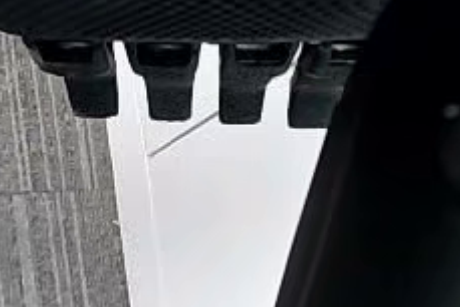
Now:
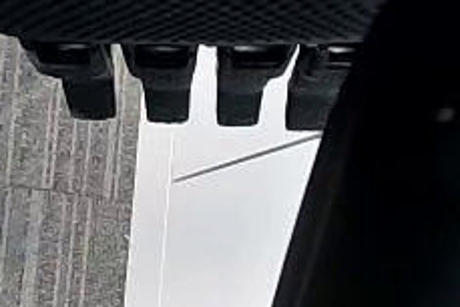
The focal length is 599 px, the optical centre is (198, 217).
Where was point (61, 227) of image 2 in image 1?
[49, 226]
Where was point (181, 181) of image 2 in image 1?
[158, 153]
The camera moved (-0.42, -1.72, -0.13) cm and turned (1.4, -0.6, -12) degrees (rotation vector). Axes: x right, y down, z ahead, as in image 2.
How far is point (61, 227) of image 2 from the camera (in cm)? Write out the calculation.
In image 1: (49, 226)
Lens distortion: small
Without the rotation = (49, 226) rotated by (-1.4, 0.6, 12) degrees = (55, 210)
Disparity in y = 210 − 227 = -17 px
Pixels from centre = 210 − 217 = -7 px
Depth = (focal length × move down − pixels from centre × move ahead) ÷ disparity = (599 × (-1.72) − (-7) × (-0.13)) ÷ (-17) = (-1030.28 − 0.91) ÷ (-17) = -1031.19 ÷ (-17) = 60.7 cm
